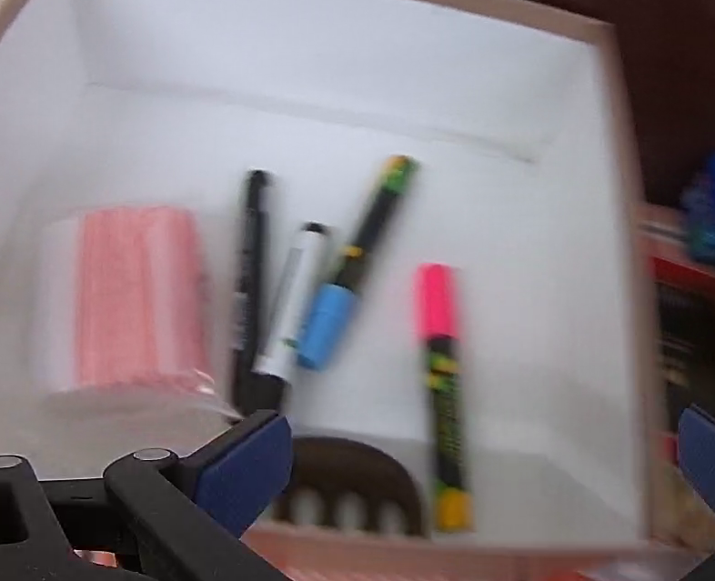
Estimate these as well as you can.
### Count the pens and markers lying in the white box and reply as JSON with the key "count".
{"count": 4}

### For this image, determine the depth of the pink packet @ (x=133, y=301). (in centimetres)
That's 31.0 cm.

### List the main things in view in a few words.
White box, pens and markers, pink plastic-wrapped pack, dark brown toothed object, gripper

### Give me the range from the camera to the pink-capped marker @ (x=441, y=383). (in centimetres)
33.1 cm.

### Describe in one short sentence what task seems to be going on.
A gripper seems to be picking up or placing items in a white box.

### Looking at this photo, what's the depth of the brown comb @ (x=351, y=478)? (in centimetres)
Its depth is about 30.6 cm.

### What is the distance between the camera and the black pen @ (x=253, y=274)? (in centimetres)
35.0 cm from the camera.

